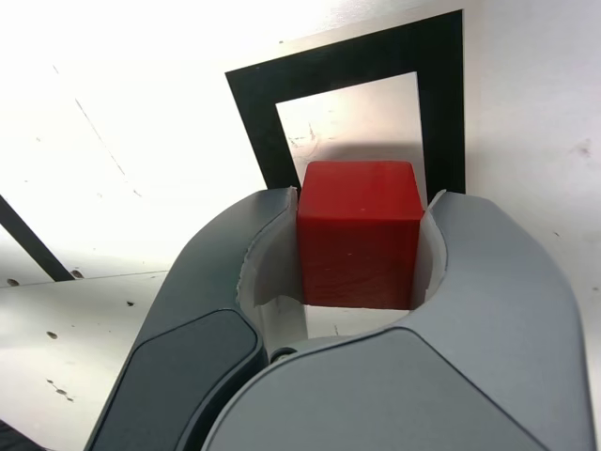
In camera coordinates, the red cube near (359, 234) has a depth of 114 mm.
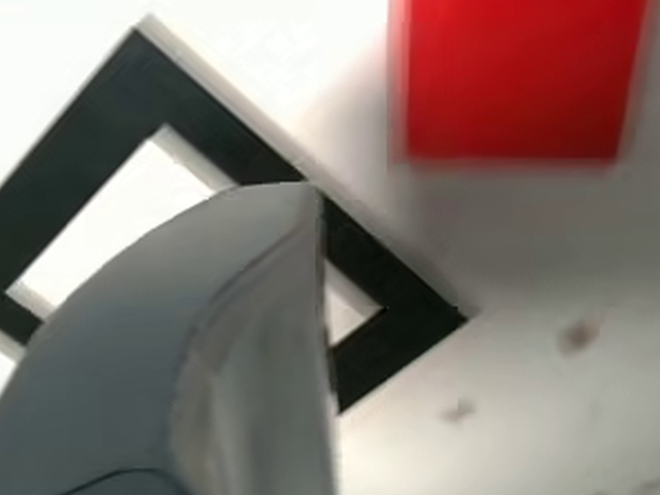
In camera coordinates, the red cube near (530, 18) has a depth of 137 mm.
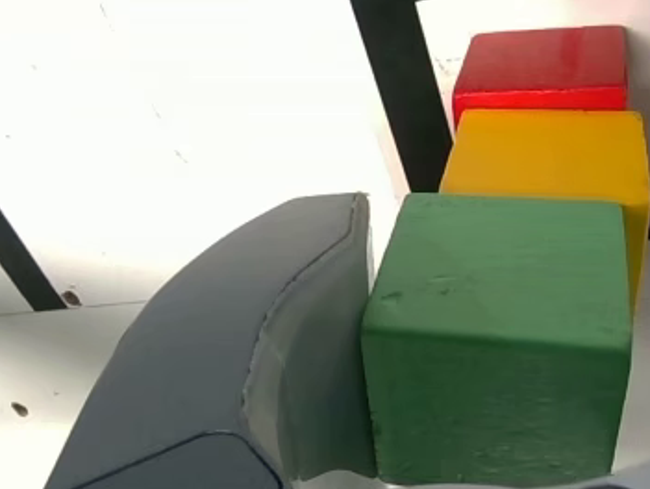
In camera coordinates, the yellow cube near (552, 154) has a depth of 150 mm.
